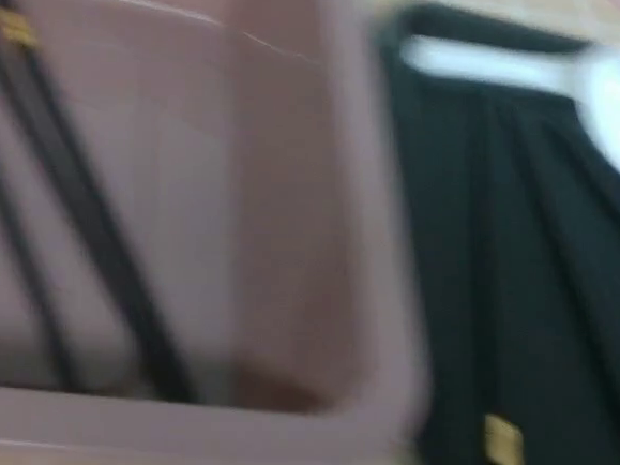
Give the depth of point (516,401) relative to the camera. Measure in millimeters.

352 millimeters

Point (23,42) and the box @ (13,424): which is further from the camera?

point (23,42)

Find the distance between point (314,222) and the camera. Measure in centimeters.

30.6 centimeters

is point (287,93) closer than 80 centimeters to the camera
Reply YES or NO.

YES

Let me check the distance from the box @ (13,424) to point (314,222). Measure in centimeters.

12.7 centimeters

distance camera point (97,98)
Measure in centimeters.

40.4 centimeters

